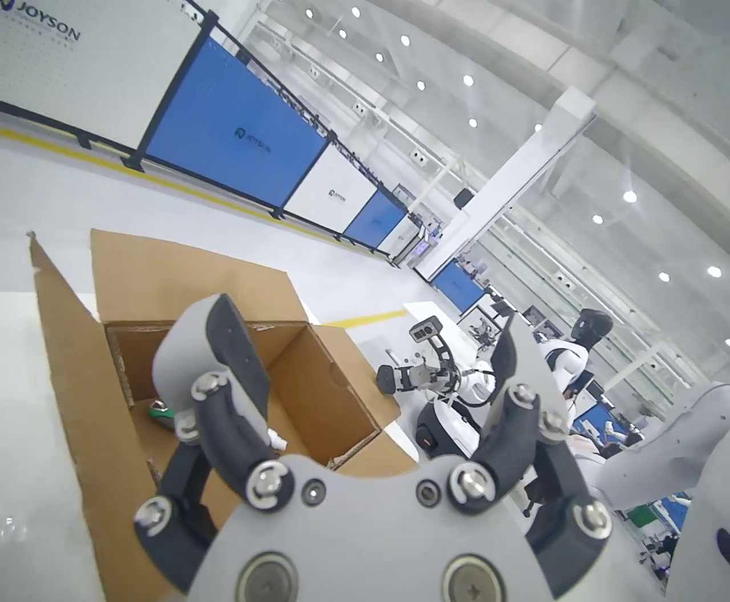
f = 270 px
**Question:** Find the distance between the surface at 309,451 and the camera.
**Answer:** about 0.49 metres

**Question:** Find the distance between the surface at 620,260 and the camera.
**Answer:** about 5.76 metres

**Question:** Find the distance between the surface at 354,53 and the camera.
**Answer:** about 5.83 metres

**Question:** Find the distance between the surface at 364,260 and the camera.
**Answer:** about 4.69 metres

